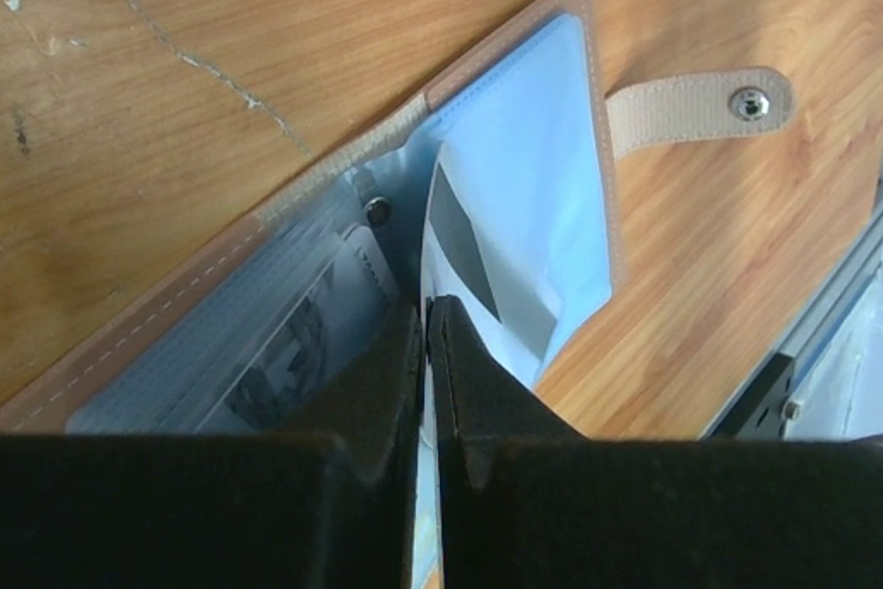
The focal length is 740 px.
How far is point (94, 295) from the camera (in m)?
0.12
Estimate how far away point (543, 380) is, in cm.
22.7
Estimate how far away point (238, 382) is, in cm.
12.5
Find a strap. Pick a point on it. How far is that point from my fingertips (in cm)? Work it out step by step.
Where the fingertips would meet: at (430, 303), depth ≈ 14.9 cm
Strap: at (711, 105), depth ≈ 20.4 cm
Forward = object depth − fingertip depth = 20.4 − 14.9 = 5.5 cm
Right of the fingertips ≈ 7.7 cm
Down from the fingertips ≈ -4.8 cm
Straight-line distance = √(forward² + right² + down²) = √(5.5² + 7.7² + (-4.8)²) = 10.6 cm
